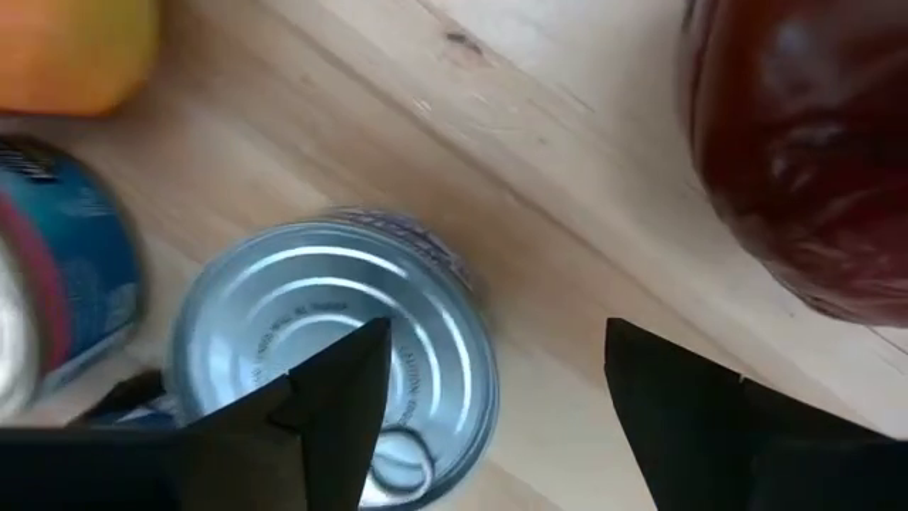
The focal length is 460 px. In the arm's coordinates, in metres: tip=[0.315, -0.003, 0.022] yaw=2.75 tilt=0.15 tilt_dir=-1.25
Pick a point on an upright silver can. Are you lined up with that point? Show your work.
Upright silver can: pixel (253, 332)
Going straight down, the gripper lands at: (499, 293)
Gap right in the picture ~ -0.063 m
Gap up in the picture ~ -0.002 m
Picture right, in the arm's axes = (cos(yaw), sin(yaw)) = (cos(2.75), sin(2.75)) = (-0.924, 0.382)
Picture up, in the arm's axes = (-sin(yaw), cos(yaw)) = (-0.382, -0.924)
Move = gap right * picture right + gap up * picture up = -0.063 * (-0.924, 0.382) + (-0.002) * (-0.382, -0.924) = (0.059, -0.022) m
New position = tip + move = (0.315, -0.003) + (0.059, -0.022) = (0.374, -0.025) m
Length of the move = sqrt(0.059**2 + (-0.022)**2) = 0.063 m
Lined up (within 0.02 m)? 0.063 >= 0.02, so no
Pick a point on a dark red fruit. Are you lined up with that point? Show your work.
Dark red fruit: pixel (809, 156)
Going straight down, the gripper lands at: (499, 293)
Gap right in the picture ~ 0.047 m
Gap up in the picture ~ 0.043 m
Picture right, in the arm's axes = (cos(yaw), sin(yaw)) = (cos(2.75), sin(2.75)) = (-0.924, 0.382)
Picture up, in the arm's axes = (-sin(yaw), cos(yaw)) = (-0.382, -0.924)
Move = gap right * picture right + gap up * picture up = 0.047 * (-0.924, 0.382) + 0.043 * (-0.382, -0.924) = (-0.060, -0.022) m
New position = tip + move = (0.315, -0.003) + (-0.060, -0.022) = (0.255, -0.025) m
Length of the move = sqrt((-0.060)**2 + (-0.022)**2) = 0.064 m
Lined up (within 0.02 m)? 0.064 >= 0.02, so no
